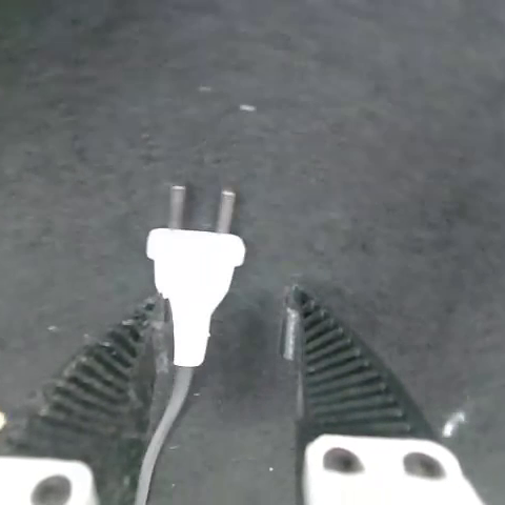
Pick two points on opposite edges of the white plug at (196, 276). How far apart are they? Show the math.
Actual size ≈ 2.0 cm
Edge pixels: (155, 276), (231, 276)
Apparent size = 231 - 155 = 76 px
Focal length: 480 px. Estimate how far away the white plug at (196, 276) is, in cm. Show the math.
Distance from the camera = focal length * actual size / apparent size = 480 * 2.0 / 76 = 12.6 cm
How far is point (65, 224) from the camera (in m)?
0.130
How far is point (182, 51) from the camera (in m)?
0.112
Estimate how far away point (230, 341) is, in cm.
14.8
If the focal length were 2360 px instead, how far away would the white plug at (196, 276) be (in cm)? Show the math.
Distance from the camera = focal length * actual size / apparent size = 2360 * 2.0 / 76 = 62.1 cm
